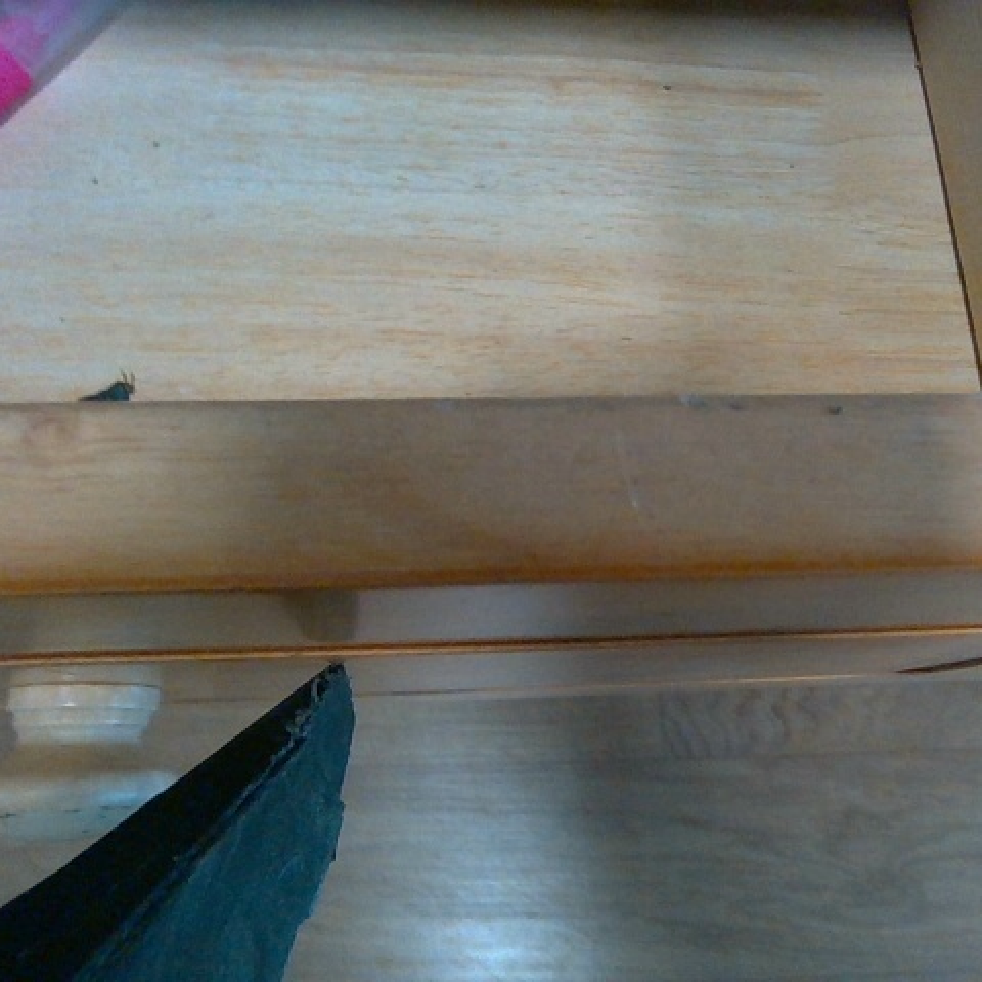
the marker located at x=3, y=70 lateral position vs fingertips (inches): left by 6
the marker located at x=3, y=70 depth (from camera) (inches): 8
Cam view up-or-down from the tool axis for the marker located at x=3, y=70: up
